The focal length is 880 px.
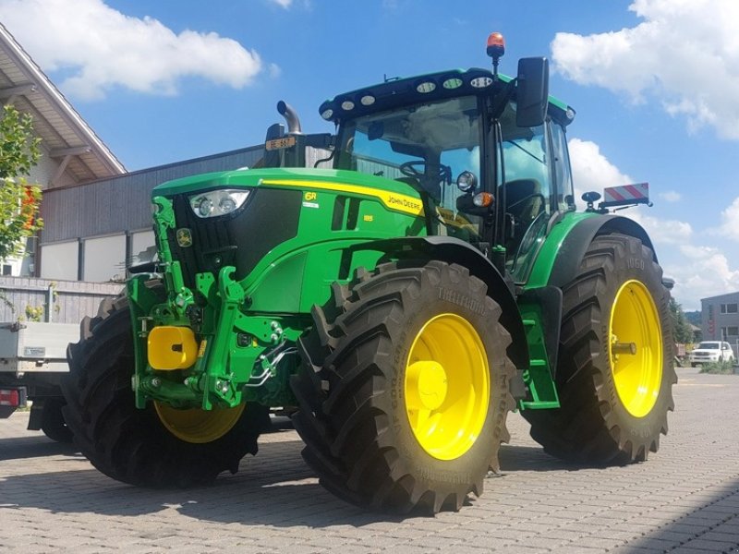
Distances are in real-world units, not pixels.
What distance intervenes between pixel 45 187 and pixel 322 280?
849 inches

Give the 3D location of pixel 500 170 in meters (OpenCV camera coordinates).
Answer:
(0.99, -0.81, 6.62)

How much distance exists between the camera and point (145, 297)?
5.38 m

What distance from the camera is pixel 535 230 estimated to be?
22.9 ft

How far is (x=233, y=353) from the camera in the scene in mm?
4828

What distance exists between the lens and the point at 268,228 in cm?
519

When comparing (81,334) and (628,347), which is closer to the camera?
(81,334)

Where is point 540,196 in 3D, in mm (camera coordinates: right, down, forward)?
(1402, -661, 7180)

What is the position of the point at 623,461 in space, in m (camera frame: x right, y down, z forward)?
(1.99, 1.44, 6.88)

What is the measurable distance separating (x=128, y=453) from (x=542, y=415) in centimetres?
317

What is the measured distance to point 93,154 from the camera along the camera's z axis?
23.9 m

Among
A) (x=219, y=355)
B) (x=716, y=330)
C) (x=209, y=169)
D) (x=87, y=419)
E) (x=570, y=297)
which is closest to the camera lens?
(x=219, y=355)

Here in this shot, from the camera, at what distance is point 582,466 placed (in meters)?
6.91

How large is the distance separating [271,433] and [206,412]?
4564 mm

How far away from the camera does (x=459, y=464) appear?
5031 mm

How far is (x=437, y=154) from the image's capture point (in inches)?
263

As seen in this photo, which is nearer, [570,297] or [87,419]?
[87,419]

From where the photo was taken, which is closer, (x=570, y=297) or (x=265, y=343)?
(x=265, y=343)

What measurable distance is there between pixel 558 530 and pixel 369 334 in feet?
4.55

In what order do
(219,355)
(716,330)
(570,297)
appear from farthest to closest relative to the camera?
(716,330) → (570,297) → (219,355)

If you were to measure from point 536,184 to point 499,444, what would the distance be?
2547 millimetres

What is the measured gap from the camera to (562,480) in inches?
245

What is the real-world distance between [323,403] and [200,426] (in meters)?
1.90
